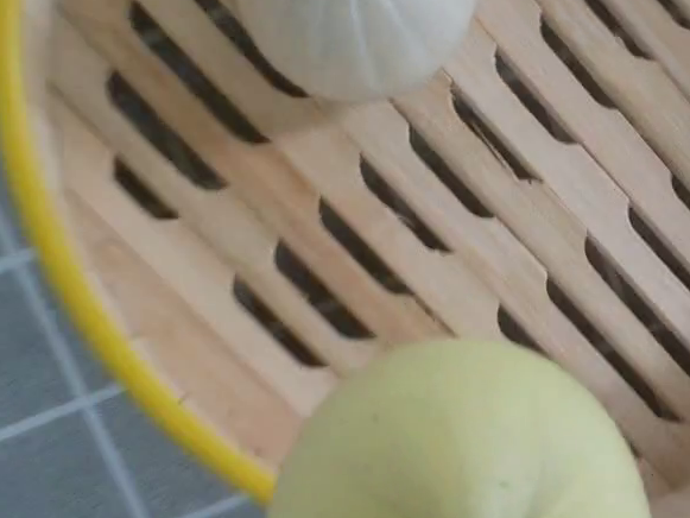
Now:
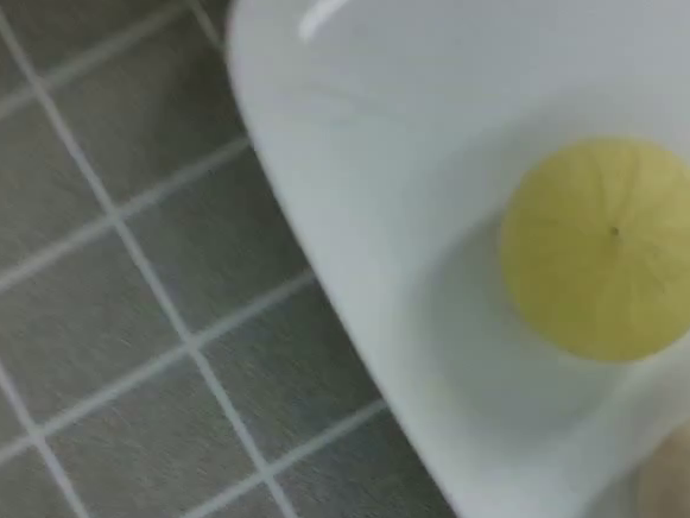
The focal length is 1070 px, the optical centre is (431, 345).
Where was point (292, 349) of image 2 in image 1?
out of view
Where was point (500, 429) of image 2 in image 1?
out of view
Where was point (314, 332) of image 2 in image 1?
out of view
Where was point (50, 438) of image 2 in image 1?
out of view
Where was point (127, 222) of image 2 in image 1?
out of view
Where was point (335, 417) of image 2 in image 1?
out of view
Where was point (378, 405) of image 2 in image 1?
out of view
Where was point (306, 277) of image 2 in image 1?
out of view
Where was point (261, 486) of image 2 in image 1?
out of view
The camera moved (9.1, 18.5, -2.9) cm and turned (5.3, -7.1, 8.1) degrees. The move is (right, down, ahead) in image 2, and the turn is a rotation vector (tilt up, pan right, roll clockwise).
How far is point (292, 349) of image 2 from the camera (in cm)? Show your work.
Same point in image 1: out of view, so can't triangulate
Estimated depth ≈ 29.9 cm
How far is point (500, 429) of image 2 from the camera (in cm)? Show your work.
Same point in image 1: out of view, so can't triangulate
Estimated depth ≈ 28.9 cm
